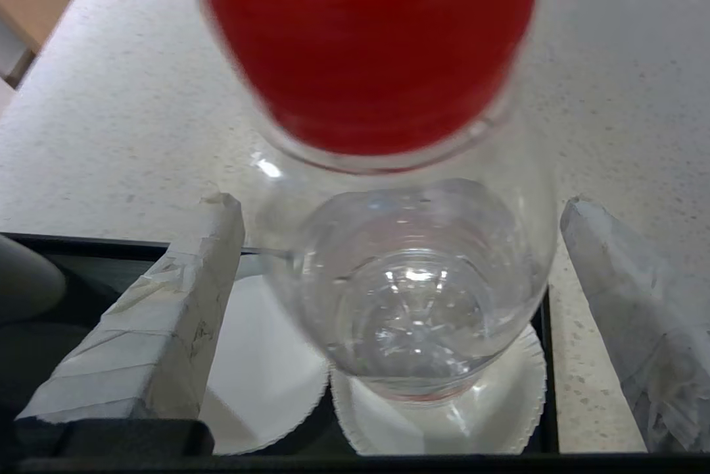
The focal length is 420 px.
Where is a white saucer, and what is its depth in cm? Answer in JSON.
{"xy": [482, 423], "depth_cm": 19.2}
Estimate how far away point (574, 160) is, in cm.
25.9
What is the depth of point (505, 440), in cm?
18.8
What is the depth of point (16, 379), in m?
0.183
